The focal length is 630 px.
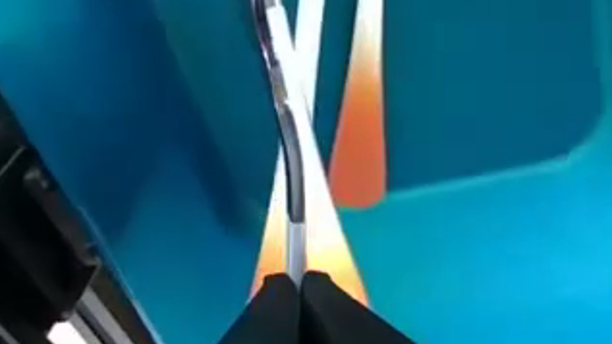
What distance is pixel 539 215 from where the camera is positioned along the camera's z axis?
0.181m

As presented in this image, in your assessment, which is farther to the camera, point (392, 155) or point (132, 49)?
point (392, 155)

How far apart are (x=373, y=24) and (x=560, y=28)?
0.156 ft

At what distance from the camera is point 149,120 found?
163 millimetres

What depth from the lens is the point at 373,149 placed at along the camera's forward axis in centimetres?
18.9

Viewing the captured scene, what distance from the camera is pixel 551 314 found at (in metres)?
0.158

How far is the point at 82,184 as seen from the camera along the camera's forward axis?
0.128 metres

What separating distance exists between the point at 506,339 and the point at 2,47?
0.133 m

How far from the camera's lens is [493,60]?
0.176 meters

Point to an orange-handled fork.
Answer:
(282, 126)

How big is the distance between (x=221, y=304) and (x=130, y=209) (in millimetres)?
49

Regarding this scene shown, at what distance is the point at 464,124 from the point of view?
0.188m

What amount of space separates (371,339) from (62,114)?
0.092 meters

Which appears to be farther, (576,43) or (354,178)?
(354,178)

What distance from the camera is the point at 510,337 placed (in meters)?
0.157

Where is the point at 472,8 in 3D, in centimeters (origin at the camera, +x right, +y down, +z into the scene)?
(4.2, -4.2, 16.8)

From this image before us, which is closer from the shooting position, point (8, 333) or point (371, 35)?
point (8, 333)

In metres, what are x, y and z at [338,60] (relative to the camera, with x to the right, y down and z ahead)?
(0.008, -0.030, 0.171)
